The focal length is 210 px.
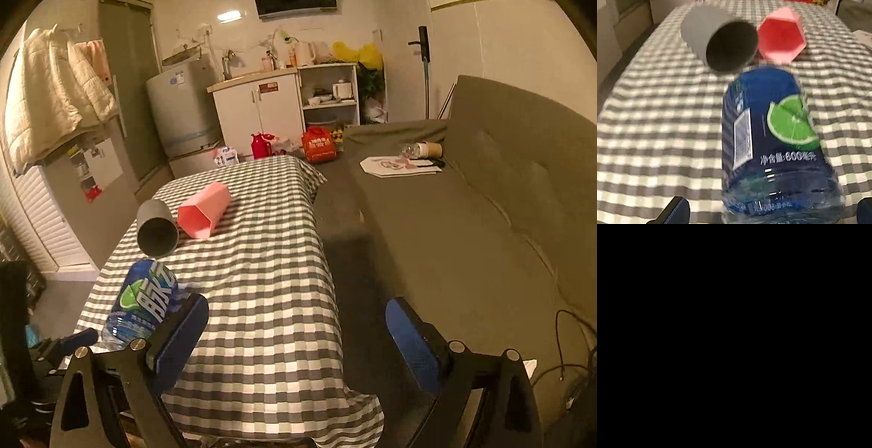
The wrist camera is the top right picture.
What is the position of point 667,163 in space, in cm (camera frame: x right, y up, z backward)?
(-6.1, -4.3, -17.3)

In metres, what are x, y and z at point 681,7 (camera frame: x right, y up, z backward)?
(-0.145, 0.270, -0.477)

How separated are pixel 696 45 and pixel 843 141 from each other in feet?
0.634

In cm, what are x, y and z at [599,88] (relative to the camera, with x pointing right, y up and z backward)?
(-89.8, 18.5, -115.7)

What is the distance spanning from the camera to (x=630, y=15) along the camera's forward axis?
1458 millimetres

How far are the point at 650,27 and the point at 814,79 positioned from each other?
1.949 m

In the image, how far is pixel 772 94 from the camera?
5.07 inches

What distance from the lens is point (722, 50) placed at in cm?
27.4

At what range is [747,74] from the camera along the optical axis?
152mm

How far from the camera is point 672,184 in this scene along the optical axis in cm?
15.8

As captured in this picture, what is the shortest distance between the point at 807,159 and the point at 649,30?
198.5 cm

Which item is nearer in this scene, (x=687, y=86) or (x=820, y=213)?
(x=820, y=213)

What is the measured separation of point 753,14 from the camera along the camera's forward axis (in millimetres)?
401

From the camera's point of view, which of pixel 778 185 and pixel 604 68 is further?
pixel 604 68

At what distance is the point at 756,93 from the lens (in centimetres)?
13.3

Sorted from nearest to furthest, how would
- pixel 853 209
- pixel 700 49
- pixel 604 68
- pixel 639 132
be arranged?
pixel 853 209 < pixel 639 132 < pixel 700 49 < pixel 604 68

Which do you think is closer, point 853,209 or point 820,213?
point 820,213

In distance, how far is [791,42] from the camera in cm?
25.9

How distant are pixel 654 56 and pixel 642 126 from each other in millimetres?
144

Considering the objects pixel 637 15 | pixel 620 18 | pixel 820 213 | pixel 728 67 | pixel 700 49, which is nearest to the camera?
pixel 820 213

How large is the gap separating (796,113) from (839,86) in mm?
149

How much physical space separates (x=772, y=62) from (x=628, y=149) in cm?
20.5

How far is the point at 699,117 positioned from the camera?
0.208 metres
